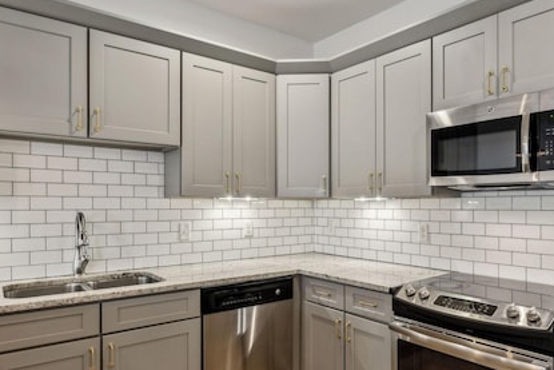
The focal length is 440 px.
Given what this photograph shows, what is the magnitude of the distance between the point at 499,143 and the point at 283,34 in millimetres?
2257

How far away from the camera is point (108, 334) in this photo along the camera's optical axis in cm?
227

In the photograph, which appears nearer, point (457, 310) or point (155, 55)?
point (457, 310)

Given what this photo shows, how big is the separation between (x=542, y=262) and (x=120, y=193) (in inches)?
100

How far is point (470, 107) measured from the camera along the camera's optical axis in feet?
7.08

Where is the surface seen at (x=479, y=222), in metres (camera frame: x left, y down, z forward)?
(-1.22, 0.22, 2.50)

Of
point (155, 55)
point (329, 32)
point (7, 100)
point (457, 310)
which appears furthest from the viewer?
point (329, 32)

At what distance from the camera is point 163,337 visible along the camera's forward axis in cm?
242

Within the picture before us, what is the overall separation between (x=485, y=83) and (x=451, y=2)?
87cm

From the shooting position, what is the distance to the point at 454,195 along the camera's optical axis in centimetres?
255

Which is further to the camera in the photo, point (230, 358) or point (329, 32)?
point (329, 32)

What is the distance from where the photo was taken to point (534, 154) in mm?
1859

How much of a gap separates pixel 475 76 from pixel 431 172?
55 centimetres

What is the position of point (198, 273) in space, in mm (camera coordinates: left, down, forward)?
(483, 558, 2810)

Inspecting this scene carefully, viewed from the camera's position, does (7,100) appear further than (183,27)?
No

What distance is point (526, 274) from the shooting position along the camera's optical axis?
2.26m

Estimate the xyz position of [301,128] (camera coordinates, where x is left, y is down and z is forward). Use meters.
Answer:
(-0.19, -0.40, 3.21)

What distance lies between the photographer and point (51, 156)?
273 centimetres

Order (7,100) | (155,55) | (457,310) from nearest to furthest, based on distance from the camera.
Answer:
(457,310) < (7,100) < (155,55)

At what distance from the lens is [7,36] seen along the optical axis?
2362 millimetres

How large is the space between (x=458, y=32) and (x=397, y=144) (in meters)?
0.70

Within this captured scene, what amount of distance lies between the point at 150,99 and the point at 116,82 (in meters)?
0.20

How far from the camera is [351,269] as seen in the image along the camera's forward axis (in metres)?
2.83
